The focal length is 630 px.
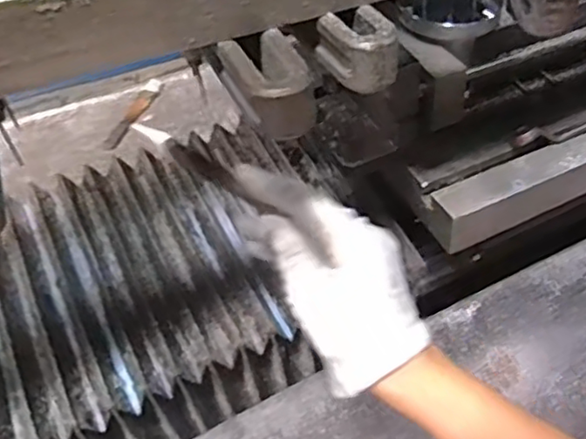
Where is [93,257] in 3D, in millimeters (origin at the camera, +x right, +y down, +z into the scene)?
(-171, 35, 624)

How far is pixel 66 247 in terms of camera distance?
0.634m

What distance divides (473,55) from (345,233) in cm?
27.8

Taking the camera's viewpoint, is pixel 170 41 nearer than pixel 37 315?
Yes

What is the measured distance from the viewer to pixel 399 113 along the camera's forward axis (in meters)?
0.515

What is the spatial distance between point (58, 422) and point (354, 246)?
0.299 meters

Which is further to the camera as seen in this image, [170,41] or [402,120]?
[402,120]

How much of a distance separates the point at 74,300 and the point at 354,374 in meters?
0.332

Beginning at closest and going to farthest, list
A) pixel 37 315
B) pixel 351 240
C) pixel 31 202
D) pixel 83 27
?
1. pixel 83 27
2. pixel 351 240
3. pixel 37 315
4. pixel 31 202

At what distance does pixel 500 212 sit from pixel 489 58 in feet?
0.460

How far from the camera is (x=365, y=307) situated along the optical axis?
13.31 inches

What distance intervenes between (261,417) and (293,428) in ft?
0.105

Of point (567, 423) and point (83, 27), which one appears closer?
point (83, 27)

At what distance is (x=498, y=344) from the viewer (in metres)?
0.586

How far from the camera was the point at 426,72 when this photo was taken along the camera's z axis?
0.503 m

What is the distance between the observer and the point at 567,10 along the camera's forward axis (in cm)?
32.5

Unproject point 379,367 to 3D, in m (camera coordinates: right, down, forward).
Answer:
(0.049, 0.080, 0.340)

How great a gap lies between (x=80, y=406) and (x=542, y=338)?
40.7 centimetres

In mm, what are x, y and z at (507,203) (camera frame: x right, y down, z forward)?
(181, -14, 504)

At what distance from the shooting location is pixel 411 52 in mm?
508

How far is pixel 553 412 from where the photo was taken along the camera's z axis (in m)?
0.528

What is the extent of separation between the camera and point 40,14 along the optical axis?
0.272 metres

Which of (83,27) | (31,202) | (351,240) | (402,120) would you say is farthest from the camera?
(31,202)
